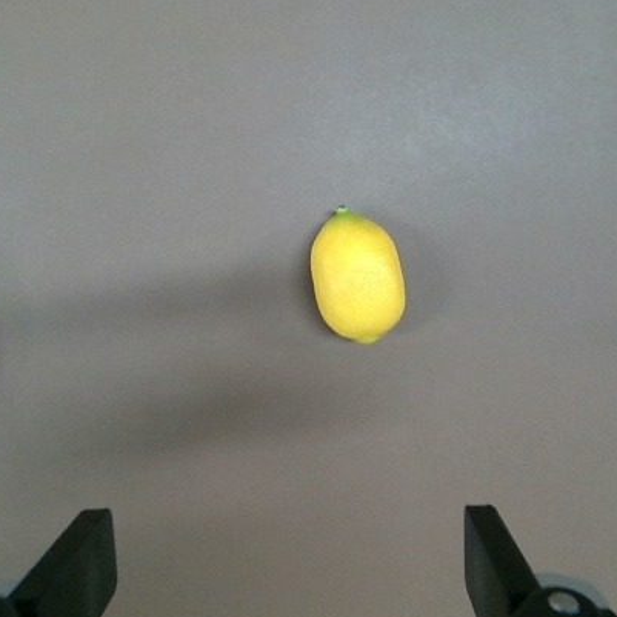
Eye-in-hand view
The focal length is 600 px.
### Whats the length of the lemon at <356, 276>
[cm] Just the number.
9.2

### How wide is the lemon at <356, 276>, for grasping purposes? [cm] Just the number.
5.9

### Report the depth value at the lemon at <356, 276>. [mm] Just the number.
379

